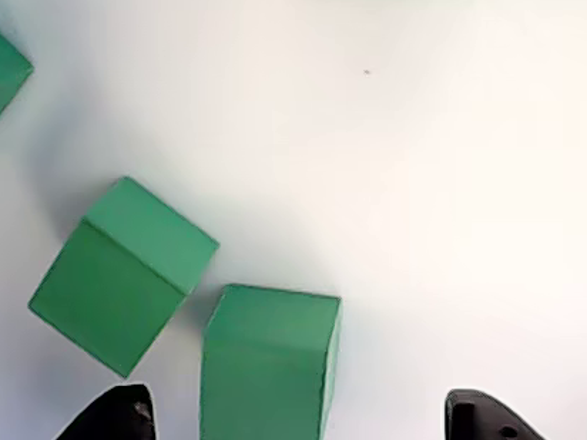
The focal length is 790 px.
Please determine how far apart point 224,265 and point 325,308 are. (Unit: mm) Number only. 23
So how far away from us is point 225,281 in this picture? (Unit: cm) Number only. 15.7
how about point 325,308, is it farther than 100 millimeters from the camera yes
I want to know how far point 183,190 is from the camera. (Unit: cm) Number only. 15.3
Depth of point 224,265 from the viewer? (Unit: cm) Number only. 15.7
